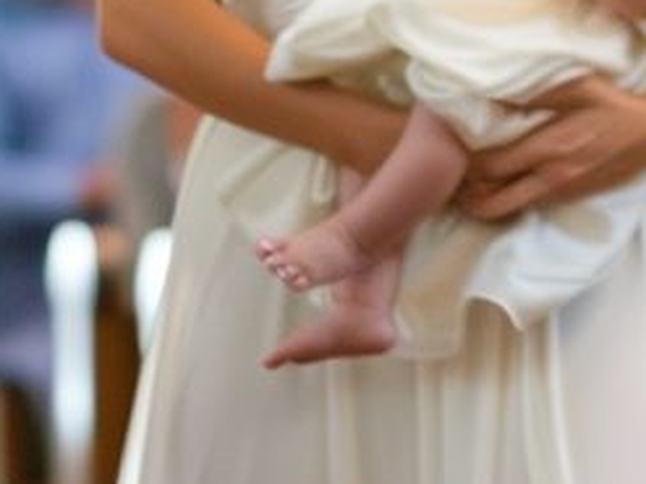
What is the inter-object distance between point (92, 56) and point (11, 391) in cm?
86

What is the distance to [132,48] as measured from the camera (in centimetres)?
512

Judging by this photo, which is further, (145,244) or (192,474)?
(145,244)

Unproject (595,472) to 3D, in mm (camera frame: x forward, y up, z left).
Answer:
(4986, -184, -217)

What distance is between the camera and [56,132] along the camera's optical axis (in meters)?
12.0

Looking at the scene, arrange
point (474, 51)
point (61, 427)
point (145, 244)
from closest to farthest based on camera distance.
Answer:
1. point (474, 51)
2. point (145, 244)
3. point (61, 427)

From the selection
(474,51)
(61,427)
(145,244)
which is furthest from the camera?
(61,427)

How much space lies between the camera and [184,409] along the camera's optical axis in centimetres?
513

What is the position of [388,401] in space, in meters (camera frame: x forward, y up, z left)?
(5.07, -0.13, -0.05)

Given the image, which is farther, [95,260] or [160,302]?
[95,260]

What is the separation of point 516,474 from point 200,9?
1.52ft

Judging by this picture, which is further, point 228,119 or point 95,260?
point 95,260

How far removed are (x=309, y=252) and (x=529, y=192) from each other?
0.19 meters

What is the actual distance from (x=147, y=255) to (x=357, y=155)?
283cm

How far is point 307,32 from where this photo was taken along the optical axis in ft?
16.2

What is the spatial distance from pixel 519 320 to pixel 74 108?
706cm

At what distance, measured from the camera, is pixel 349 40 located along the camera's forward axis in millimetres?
4914

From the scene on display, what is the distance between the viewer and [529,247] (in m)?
4.95

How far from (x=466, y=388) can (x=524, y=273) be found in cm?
16

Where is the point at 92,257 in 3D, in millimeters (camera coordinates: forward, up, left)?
(9473, -24, 349)

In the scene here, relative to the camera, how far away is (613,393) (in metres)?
5.01

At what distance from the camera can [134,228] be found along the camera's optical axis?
376 inches

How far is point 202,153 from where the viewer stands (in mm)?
5290
